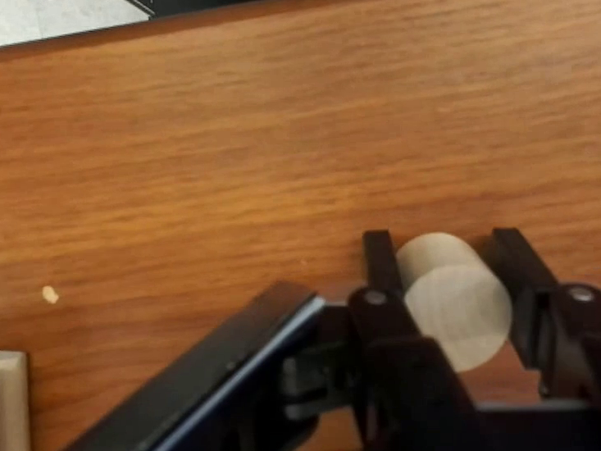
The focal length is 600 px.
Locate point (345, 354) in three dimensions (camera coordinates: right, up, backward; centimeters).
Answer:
(0.9, -2.5, -11.9)

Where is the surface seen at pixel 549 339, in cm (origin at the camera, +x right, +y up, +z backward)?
(5.4, -2.5, -12.7)

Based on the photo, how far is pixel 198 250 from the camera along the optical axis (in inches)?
7.52

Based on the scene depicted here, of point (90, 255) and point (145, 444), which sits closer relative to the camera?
point (145, 444)

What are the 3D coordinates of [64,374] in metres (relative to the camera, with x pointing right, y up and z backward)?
(-0.075, -0.048, -0.203)

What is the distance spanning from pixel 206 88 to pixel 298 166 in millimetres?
37

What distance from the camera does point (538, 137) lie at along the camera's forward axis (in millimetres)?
172

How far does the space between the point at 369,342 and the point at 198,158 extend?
10.1cm

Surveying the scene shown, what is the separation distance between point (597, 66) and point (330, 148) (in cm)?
8.2

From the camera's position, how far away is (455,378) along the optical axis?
93 mm

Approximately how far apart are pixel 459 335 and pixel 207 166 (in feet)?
0.297

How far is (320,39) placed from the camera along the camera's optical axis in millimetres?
178

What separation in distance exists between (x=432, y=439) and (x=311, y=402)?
0.046 metres

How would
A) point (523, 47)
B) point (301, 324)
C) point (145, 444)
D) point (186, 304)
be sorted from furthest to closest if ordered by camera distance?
point (186, 304) > point (523, 47) > point (301, 324) > point (145, 444)

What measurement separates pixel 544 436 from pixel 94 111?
157 mm

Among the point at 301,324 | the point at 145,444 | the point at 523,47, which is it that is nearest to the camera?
the point at 145,444

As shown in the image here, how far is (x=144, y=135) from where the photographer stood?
18.9 centimetres

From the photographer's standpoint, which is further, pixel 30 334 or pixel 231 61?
pixel 30 334

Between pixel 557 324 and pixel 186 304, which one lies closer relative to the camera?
pixel 557 324

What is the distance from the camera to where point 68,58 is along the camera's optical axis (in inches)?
7.45

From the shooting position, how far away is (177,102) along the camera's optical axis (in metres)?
0.186

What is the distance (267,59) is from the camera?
0.592 feet

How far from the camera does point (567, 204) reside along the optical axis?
0.568 feet
